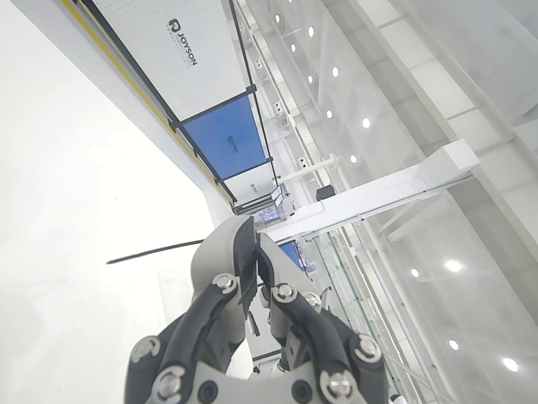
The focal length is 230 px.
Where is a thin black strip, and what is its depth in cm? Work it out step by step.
Position in the image: (249, 90)
Edges: (190, 121), (256, 87)
Span in pixels = √((256 - 190)² + (121 - 87)²) = 74 px
Real span ≈ 73.7 cm
Distance = focal length · real span / span in pixels = 230 · 73.7 / 74 = 229.1 cm
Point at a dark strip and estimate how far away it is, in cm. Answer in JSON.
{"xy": [130, 257], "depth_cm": 32.5}
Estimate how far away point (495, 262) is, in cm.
238.2
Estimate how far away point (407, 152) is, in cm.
300.9
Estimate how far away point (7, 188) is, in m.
0.197
